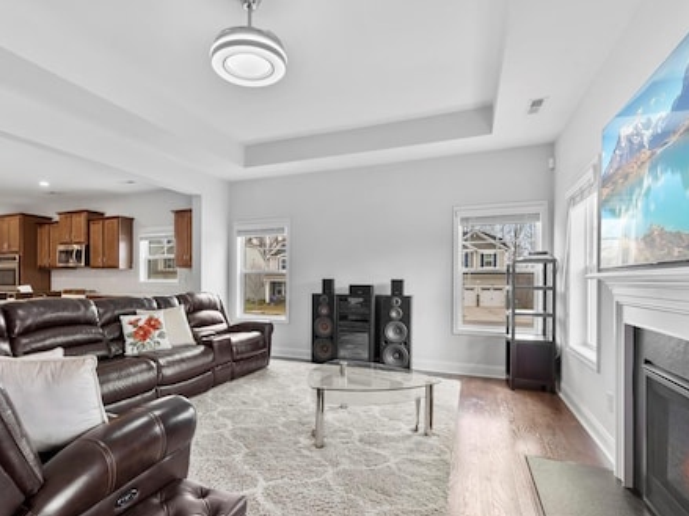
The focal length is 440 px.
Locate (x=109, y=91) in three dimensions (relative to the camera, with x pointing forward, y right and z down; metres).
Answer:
(3.78, -2.12, -1.49)

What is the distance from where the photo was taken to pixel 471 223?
5.59m

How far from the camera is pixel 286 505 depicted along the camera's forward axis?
2110 millimetres

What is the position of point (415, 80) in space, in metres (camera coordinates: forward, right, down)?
(4.11, 0.59, -1.56)

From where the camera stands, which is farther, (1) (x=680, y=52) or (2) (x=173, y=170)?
(2) (x=173, y=170)

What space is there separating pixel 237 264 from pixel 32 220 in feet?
14.2

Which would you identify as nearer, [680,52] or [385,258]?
[680,52]

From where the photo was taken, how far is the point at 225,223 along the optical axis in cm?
657

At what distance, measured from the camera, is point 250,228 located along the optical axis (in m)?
6.49

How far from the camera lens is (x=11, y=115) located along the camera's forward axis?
11.0 ft

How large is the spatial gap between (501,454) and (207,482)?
189cm

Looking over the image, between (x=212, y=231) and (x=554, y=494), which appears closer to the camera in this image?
(x=554, y=494)

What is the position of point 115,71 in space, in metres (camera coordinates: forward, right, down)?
(3.58, -1.94, -1.57)

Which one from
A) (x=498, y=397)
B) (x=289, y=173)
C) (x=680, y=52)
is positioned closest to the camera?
(x=680, y=52)

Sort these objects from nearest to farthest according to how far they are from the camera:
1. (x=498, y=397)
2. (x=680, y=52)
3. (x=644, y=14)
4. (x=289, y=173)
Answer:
1. (x=680, y=52)
2. (x=644, y=14)
3. (x=498, y=397)
4. (x=289, y=173)

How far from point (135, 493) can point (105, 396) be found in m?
1.79

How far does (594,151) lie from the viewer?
3.61 meters

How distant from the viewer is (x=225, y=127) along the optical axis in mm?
5118

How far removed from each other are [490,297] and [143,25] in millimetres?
4540

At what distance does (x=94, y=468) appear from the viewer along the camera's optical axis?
4.07 ft

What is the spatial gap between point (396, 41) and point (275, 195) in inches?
131

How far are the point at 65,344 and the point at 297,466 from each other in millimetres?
2174

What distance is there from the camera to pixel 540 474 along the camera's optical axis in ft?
8.59
